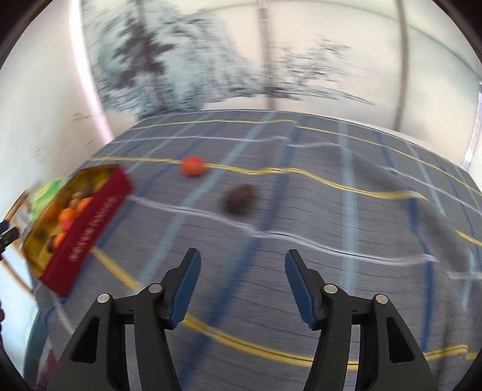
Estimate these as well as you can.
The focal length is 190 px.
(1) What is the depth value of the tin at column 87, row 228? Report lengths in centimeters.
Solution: Approximately 19.5 cm
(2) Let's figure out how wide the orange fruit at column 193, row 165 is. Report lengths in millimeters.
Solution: Approximately 40 mm
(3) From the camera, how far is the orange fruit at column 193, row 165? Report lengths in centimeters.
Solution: Approximately 27.9 cm
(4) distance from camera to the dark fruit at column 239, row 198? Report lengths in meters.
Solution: Approximately 0.208 m
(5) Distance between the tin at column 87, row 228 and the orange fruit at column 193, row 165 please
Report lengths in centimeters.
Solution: Approximately 19.2 cm
